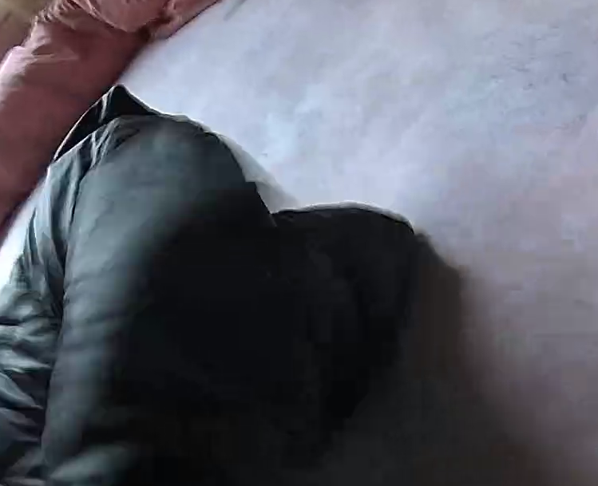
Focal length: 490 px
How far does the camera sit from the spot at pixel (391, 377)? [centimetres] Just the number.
13.8
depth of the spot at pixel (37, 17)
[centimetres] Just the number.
84.2
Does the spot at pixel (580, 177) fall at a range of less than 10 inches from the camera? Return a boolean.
True
